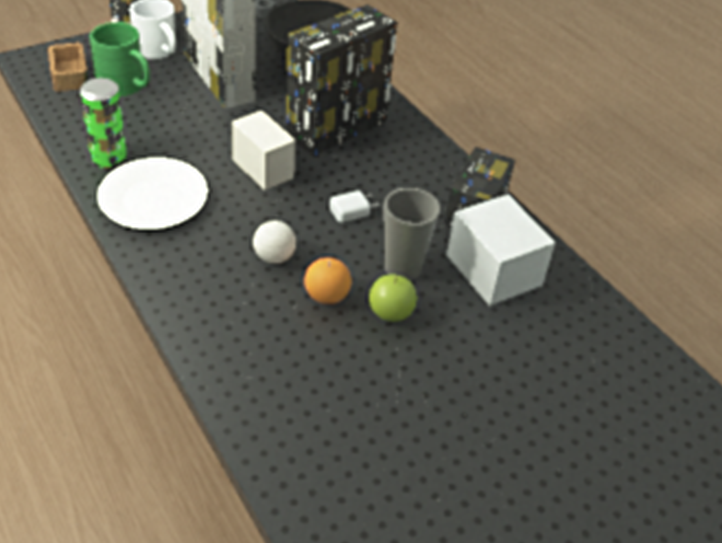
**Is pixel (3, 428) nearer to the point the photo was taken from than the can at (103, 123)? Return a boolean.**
False

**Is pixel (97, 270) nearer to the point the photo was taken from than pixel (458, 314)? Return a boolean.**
False

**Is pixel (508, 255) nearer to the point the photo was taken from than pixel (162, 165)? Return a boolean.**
True

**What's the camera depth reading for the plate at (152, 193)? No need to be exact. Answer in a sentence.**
It's 1.3 m away.

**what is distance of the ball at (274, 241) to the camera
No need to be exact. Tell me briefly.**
1.2 m from the camera.

